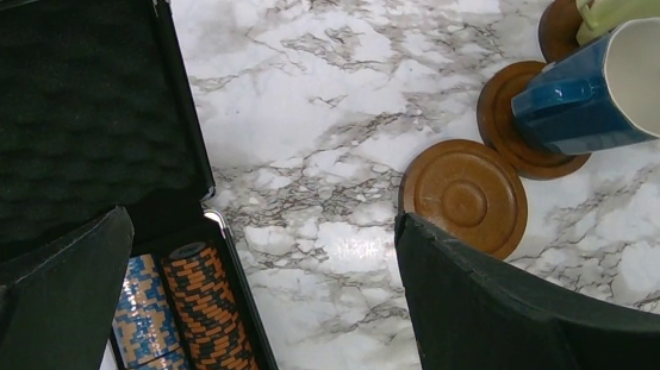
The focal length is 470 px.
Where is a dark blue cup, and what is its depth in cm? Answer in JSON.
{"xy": [592, 100], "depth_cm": 30.6}
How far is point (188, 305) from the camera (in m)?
0.313
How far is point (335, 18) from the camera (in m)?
0.425
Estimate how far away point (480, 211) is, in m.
0.389
